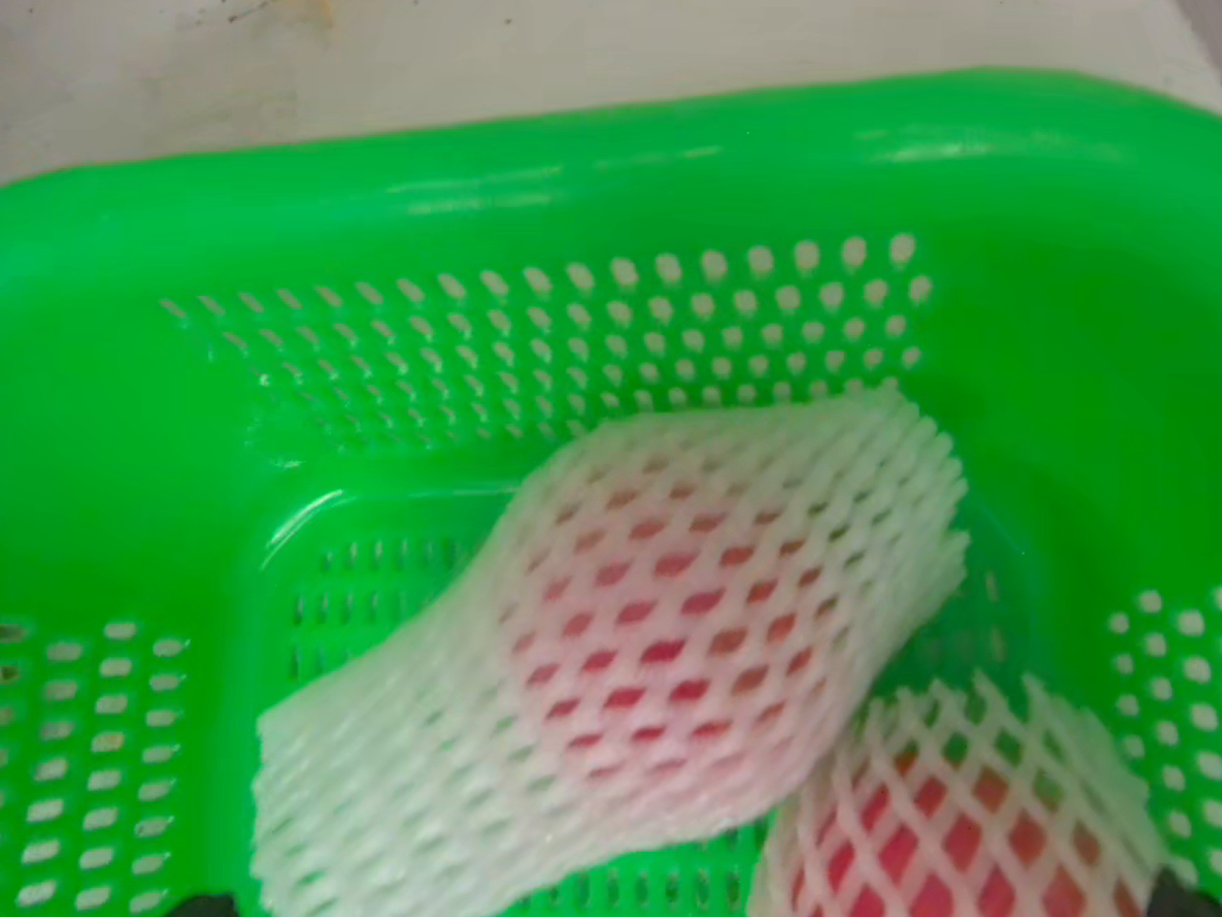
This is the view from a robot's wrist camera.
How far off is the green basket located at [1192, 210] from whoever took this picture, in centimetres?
Around 13 cm.
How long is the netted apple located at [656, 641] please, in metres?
Around 0.14 m.
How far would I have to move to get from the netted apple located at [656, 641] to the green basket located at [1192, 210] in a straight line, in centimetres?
Around 10 cm.
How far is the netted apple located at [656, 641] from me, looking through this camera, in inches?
Around 6 in.
